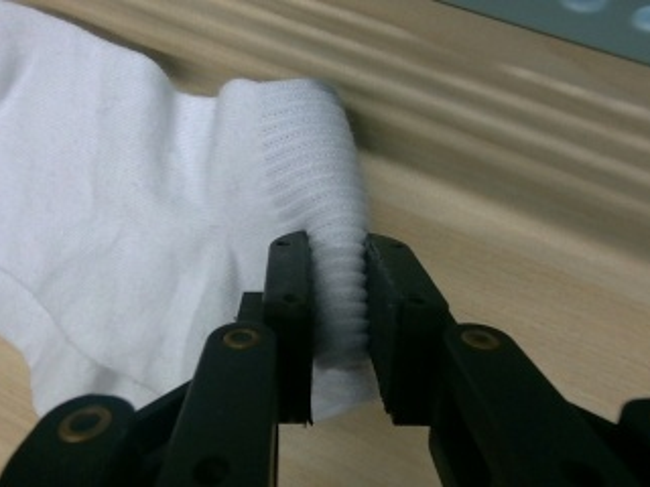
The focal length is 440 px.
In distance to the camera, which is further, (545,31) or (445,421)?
(545,31)

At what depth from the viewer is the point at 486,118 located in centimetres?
12.3

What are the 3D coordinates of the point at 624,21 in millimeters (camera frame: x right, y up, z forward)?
(66, 49, 101)

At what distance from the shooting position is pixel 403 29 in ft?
0.411

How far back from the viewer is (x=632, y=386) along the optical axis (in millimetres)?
119

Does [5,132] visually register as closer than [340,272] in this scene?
No

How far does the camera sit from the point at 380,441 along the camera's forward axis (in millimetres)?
129

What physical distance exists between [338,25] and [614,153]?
3.23 inches

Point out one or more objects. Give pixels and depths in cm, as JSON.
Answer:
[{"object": "ribbed cuff", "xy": [326, 173], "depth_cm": 9.8}]

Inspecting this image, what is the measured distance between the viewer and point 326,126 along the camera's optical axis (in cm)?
10.0

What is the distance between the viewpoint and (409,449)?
0.128m

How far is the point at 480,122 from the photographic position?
12.3 centimetres

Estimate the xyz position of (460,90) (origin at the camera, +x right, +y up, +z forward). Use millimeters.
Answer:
(37, 42, 123)

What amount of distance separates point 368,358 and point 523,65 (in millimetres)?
89

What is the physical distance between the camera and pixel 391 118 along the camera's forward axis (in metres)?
0.126

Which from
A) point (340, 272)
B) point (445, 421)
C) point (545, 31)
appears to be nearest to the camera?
point (445, 421)

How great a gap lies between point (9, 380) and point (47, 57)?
0.110 m

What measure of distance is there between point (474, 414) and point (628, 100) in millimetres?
101
